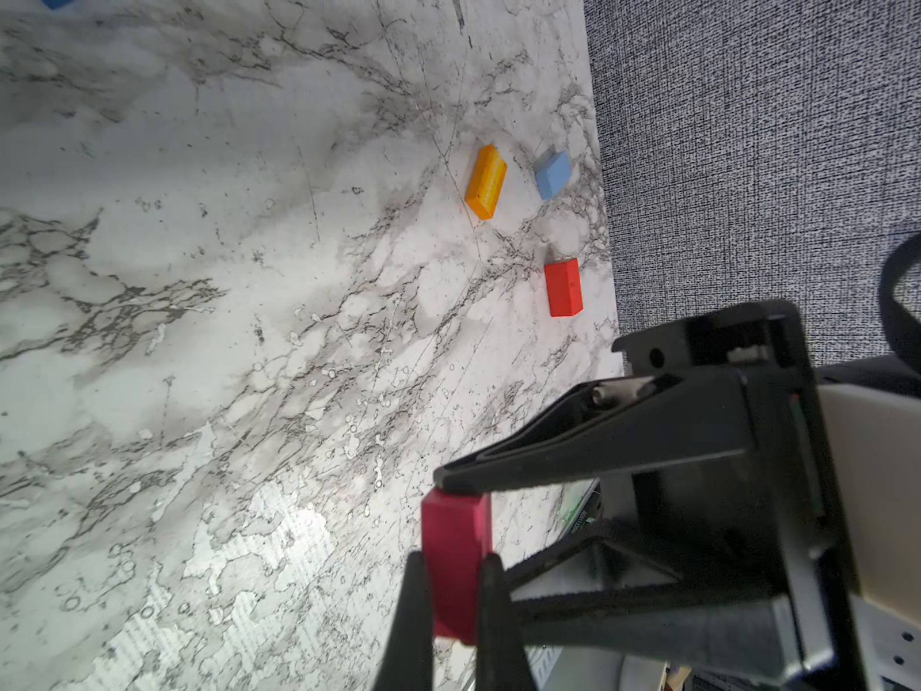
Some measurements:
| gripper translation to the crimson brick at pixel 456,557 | right by 0.2 cm; up by 0.6 cm; forward by 0.1 cm |
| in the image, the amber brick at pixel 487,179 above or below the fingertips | above |
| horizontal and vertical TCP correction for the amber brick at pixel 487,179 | right by 3.9 cm; up by 6.3 cm |
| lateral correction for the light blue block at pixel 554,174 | right by 12.4 cm |
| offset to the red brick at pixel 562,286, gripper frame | right by 13.6 cm; down by 4.8 cm; forward by 37.3 cm |
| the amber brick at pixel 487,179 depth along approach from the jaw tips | 32.0 cm |
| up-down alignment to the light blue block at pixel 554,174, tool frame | up by 6.2 cm |
